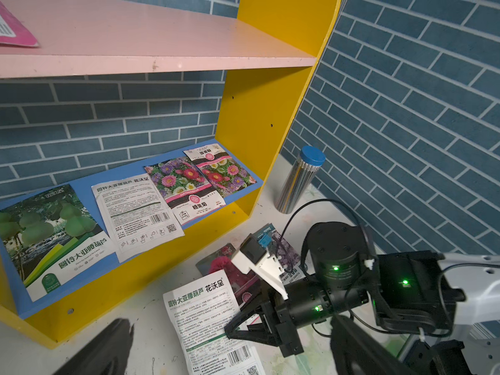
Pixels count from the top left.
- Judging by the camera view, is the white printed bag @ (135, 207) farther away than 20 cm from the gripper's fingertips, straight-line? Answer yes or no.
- yes
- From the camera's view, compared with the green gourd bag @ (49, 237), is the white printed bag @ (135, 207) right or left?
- right
